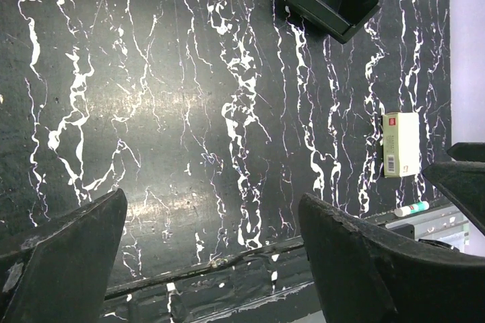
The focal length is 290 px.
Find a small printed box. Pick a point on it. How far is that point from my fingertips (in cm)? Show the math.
Where the fingertips would meet: at (209, 199), depth ≈ 14.9 cm
Small printed box: at (401, 124), depth ≈ 50.1 cm
Forward = object depth - fingertip depth = 50.1 - 14.9 = 35.2 cm
Right of the fingertips ≈ 32.6 cm
Down from the fingertips ≈ -8.8 cm
Straight-line distance = √(forward² + right² + down²) = √(35.2² + 32.6² + (-8.8)²) = 48.8 cm
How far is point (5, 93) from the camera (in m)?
0.299
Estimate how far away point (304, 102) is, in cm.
45.4
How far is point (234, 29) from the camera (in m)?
0.400
